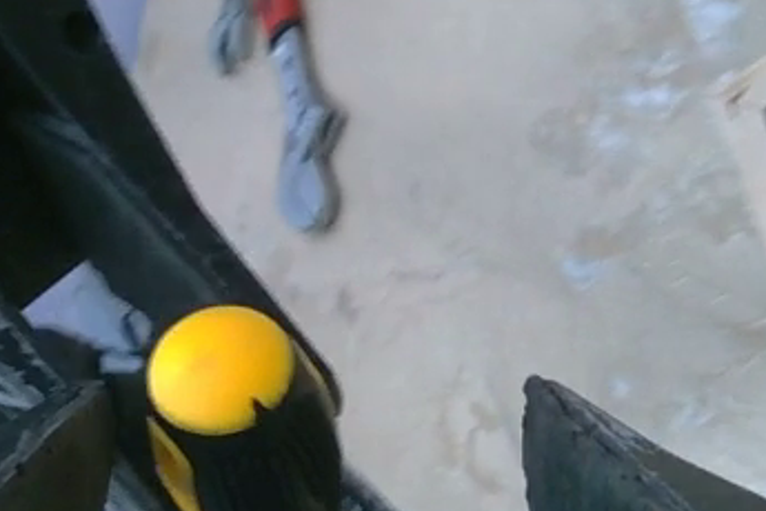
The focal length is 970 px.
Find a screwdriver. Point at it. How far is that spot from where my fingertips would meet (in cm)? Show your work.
Where the fingertips would meet: at (312, 400), depth ≈ 14.8 cm
Screwdriver: at (245, 438), depth ≈ 13.6 cm
Ahead = object depth - fingertip depth = 13.6 - 14.8 = -1.2 cm
Right of the fingertips ≈ -0.9 cm
Down from the fingertips ≈ 0.3 cm
Total distance = √(ahead² + right² + down²) = √((-1.2)² + (-0.9)² + 0.3²) = 1.5 cm
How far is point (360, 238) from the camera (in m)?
0.49
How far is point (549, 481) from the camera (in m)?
0.13
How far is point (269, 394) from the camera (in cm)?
13.6
